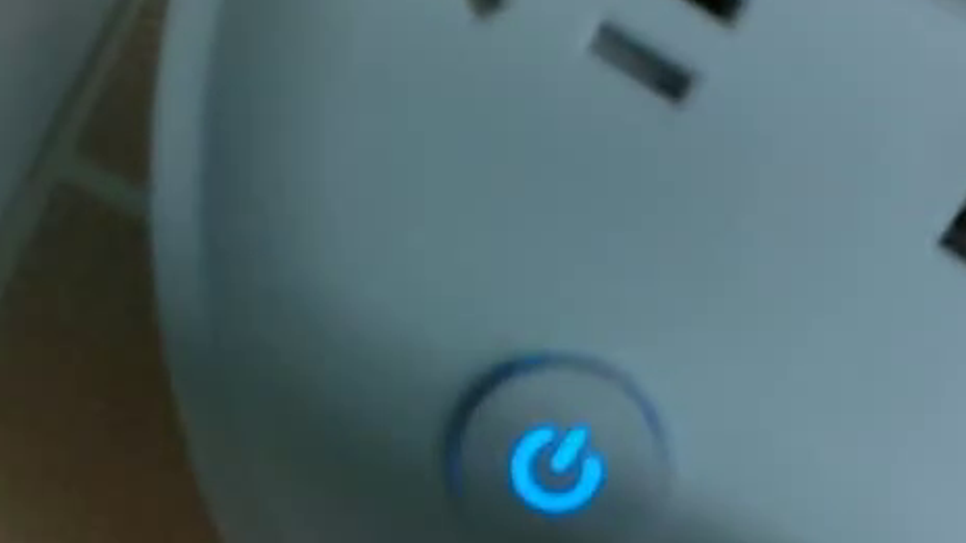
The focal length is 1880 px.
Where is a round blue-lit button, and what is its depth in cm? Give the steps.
Position in the image: (556, 437)
Edges: (451, 443), (667, 457)
Span in pixels = √((667 − 451)² + (457 − 443)²) = 216 px
Physical span ≈ 1.6 cm
Depth = focal length × physical span ÷ span in pixels = 1880 × 1.6 ÷ 216 = 13.9 cm
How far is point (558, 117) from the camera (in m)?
0.14
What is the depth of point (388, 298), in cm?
13.9
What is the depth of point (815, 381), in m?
0.14
